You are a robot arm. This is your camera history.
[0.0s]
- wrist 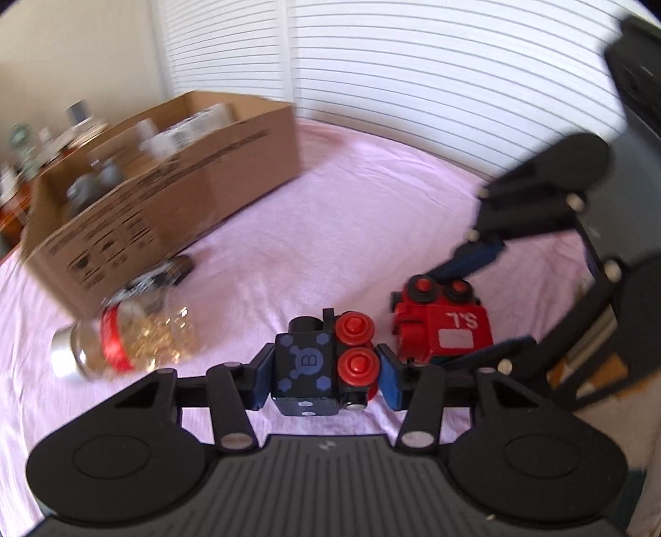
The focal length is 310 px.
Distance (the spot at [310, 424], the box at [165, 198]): 176 millimeters
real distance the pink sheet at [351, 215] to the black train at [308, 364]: 149 millimeters
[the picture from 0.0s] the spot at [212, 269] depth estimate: 217 millimeters
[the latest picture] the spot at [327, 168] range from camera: 302 millimeters
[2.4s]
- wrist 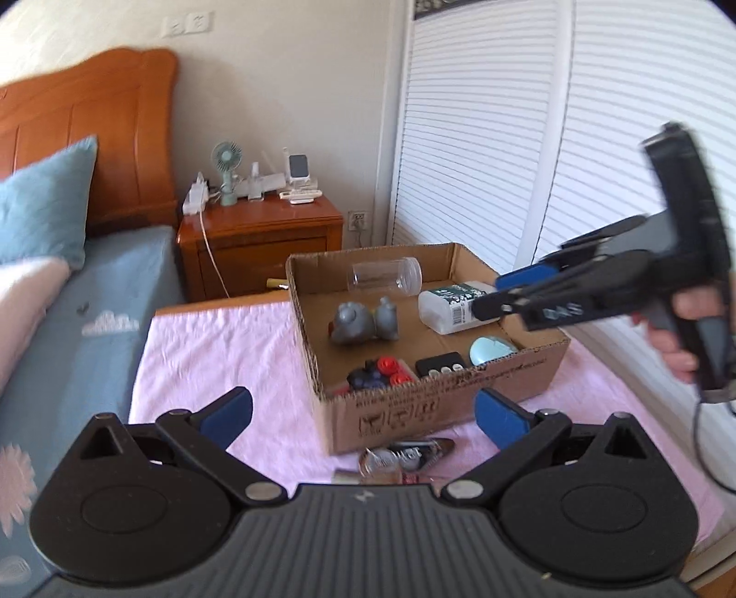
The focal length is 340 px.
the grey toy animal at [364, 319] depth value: 348 millimeters
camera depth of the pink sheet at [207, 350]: 371 millimeters
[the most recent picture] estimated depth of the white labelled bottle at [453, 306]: 365 millimeters
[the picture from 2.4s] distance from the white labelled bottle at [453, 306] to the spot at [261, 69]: 1116 millimeters
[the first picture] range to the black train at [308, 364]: 133 millimeters
